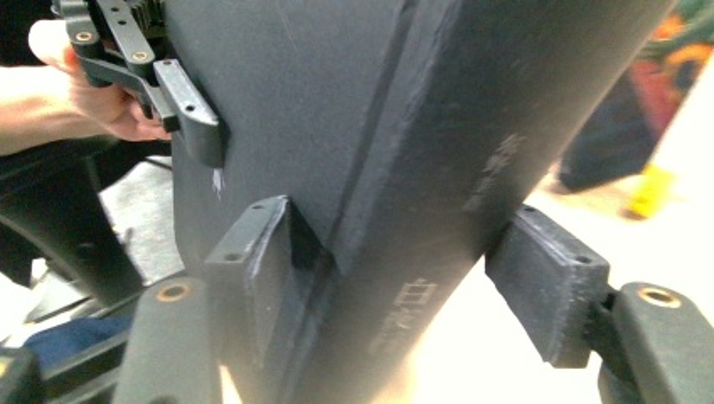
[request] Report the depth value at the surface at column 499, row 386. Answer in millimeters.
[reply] Depth: 178 millimetres.
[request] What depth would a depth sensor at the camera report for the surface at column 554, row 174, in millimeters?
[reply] Around 265 millimetres.
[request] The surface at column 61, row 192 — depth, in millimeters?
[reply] About 406 millimetres from the camera.
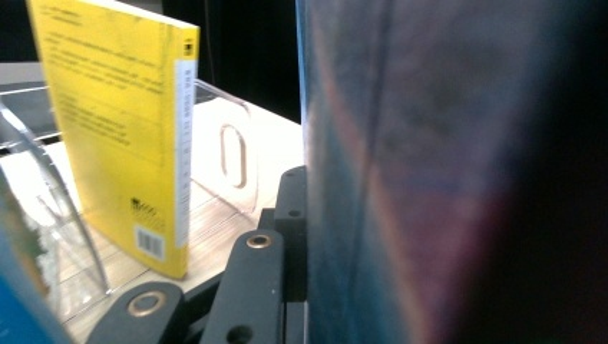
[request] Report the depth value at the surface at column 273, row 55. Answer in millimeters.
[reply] Depth: 1344 millimetres.
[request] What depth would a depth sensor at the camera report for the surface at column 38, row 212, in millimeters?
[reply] Around 316 millimetres.
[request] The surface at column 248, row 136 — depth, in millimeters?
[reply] About 310 millimetres from the camera.
